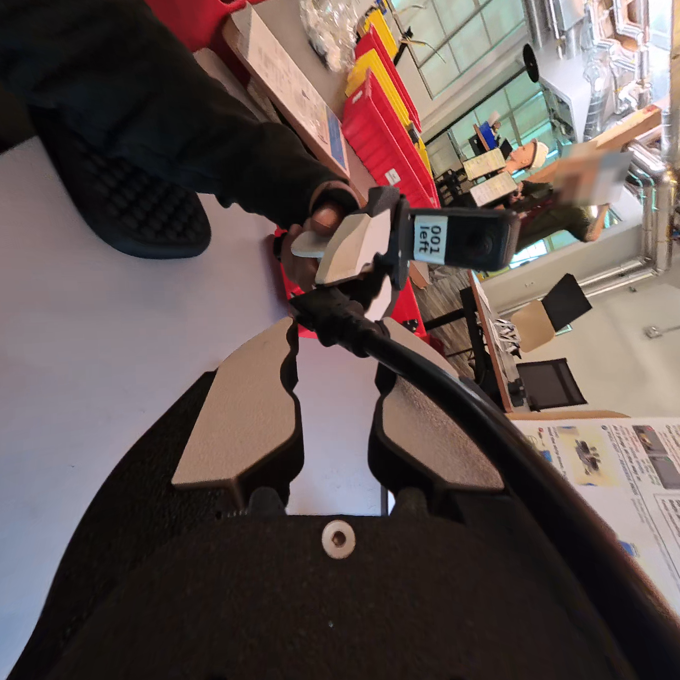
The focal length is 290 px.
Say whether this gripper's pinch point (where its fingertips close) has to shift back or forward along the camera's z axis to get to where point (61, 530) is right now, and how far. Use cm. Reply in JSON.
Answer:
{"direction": "forward", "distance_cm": 4.7}

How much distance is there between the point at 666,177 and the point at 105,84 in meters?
4.89

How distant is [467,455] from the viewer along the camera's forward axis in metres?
0.07

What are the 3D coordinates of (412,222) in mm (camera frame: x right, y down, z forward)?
(63, -103, 249)

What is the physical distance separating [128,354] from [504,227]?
0.33 m

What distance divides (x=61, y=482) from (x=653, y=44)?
4737mm

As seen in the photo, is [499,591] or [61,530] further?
[61,530]

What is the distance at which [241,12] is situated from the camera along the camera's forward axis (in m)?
0.53

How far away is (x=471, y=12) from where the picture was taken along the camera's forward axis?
179.47 inches

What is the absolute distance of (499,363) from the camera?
5.854ft

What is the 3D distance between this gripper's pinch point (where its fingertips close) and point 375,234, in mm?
67

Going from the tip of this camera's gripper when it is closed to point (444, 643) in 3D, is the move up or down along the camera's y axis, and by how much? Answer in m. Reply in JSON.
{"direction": "down", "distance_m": 0.050}

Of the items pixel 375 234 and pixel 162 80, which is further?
pixel 162 80

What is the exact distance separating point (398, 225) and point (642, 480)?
473 mm

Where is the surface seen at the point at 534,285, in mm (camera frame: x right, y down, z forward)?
(3307, -916, 4839)

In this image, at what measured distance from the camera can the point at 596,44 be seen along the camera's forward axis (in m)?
3.70

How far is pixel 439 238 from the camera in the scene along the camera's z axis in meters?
0.24

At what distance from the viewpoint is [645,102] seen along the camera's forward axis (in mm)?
3170

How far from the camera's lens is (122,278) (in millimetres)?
273

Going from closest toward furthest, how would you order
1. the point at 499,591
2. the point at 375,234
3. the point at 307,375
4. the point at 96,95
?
the point at 499,591, the point at 375,234, the point at 96,95, the point at 307,375

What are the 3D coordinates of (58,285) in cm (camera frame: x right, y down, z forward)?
(-23.1, -4.4, 23.4)

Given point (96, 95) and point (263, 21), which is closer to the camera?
point (96, 95)

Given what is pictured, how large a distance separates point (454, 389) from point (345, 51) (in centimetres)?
120.0

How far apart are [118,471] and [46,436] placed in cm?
20.6

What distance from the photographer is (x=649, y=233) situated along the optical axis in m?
3.70

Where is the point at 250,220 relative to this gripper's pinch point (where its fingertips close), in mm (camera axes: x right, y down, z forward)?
(-138, -177, 298)

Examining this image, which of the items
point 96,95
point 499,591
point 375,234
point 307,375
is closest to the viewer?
point 499,591
